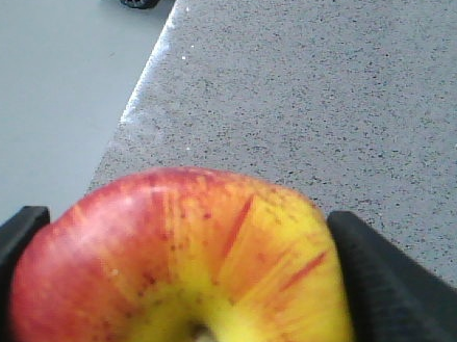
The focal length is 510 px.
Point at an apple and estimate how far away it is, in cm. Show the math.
Location: (183, 274)
Opposite edges: (14, 275), (340, 275)
Size in the image = 340 - 14 = 326 px
Real size ~ 5.9 cm
Depth = focal length * real size / size in the image = 510 * 5.9 / 326 = 9.2 cm
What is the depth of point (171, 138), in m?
0.52
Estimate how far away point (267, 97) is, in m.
0.55
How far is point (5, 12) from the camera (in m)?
1.99
